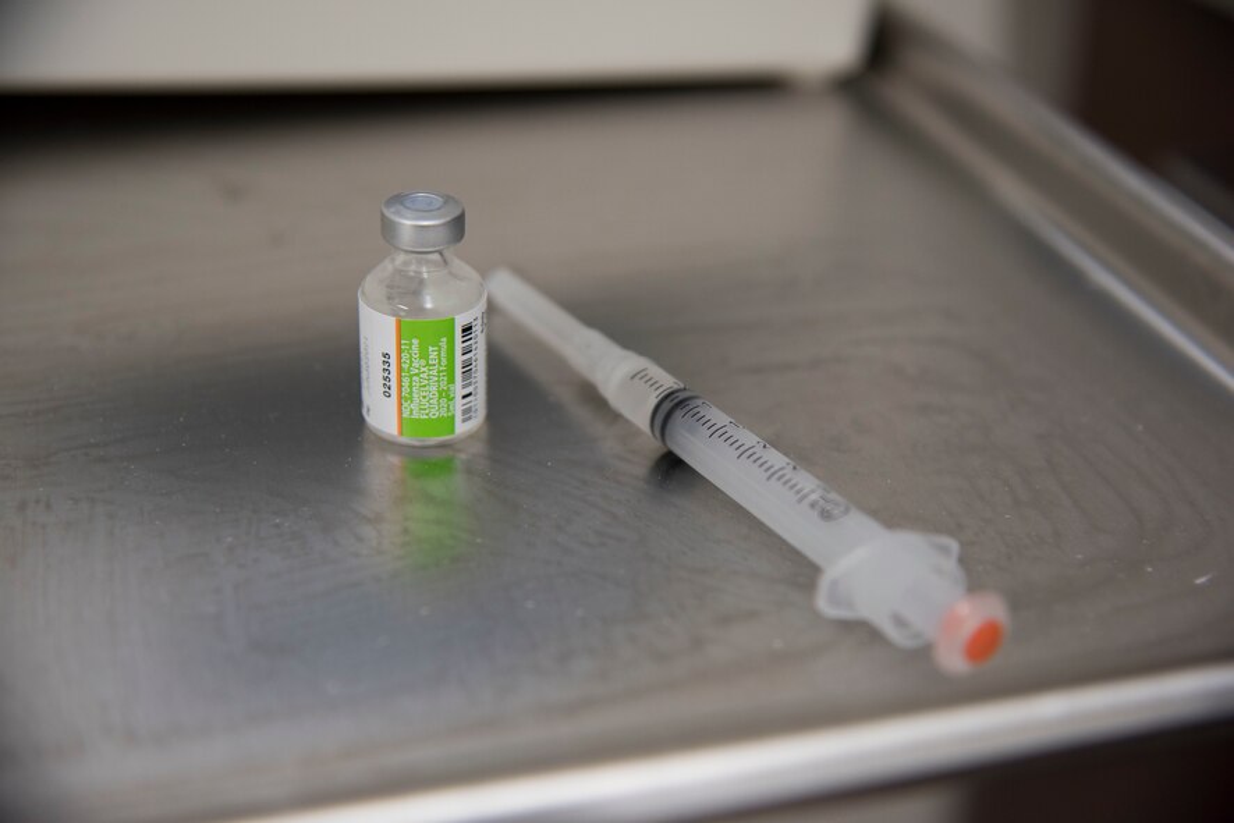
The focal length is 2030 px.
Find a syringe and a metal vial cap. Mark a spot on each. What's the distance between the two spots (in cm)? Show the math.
Syringe: at (784, 499), depth ≈ 32.5 cm
Metal vial cap: at (422, 222), depth ≈ 32.3 cm
Offset across the image ≈ 7.3 cm
Depth offset = 32.5 − 32.3 = 0.2 cm
Total distance = √(offset across the image² + depth offset²) = √(7.3² + 0.2²) = 7.3 cm
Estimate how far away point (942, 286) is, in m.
0.411
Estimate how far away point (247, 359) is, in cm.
37.0
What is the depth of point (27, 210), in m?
0.417
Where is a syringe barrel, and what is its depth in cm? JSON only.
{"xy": [763, 479], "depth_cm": 32.9}
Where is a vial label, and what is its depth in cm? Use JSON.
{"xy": [422, 373], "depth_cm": 33.4}
